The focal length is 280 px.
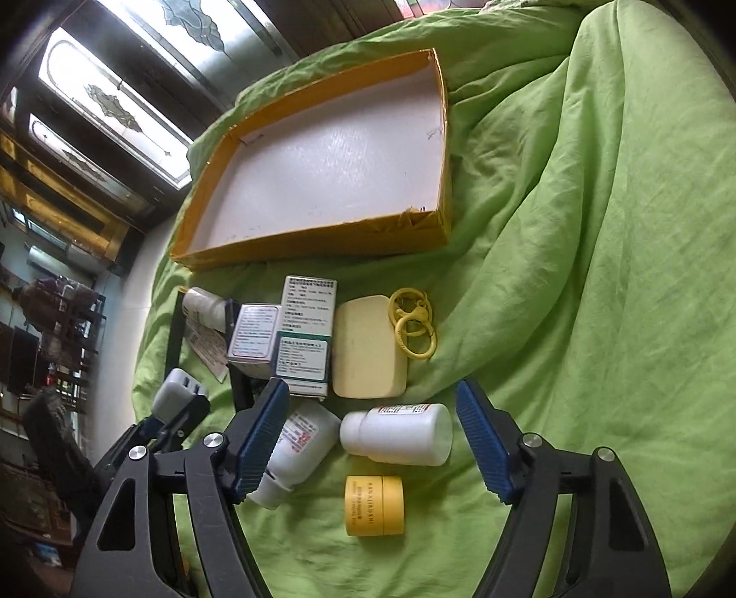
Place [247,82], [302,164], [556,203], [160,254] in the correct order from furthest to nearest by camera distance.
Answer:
1. [160,254]
2. [247,82]
3. [302,164]
4. [556,203]

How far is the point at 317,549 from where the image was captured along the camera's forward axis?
139 millimetres

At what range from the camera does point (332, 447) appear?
0.163 metres

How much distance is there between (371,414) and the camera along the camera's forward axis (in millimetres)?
152

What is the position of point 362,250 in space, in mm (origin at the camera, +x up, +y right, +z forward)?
(42, -5, 189)

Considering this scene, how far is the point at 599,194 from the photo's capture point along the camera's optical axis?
12.2cm

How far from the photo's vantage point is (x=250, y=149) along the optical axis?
0.334 meters

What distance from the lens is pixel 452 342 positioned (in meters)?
0.149

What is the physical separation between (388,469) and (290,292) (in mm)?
127

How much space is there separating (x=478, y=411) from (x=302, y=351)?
0.108 metres

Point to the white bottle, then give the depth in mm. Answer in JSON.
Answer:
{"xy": [398, 435], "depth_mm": 135}

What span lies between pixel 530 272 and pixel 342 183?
0.578ft

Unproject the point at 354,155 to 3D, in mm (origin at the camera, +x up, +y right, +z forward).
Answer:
(147, -14, 238)

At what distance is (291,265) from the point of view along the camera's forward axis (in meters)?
0.230

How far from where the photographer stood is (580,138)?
122 millimetres

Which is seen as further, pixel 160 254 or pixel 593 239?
pixel 160 254

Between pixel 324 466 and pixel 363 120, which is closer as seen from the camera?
pixel 324 466

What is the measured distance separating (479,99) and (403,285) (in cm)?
19.8
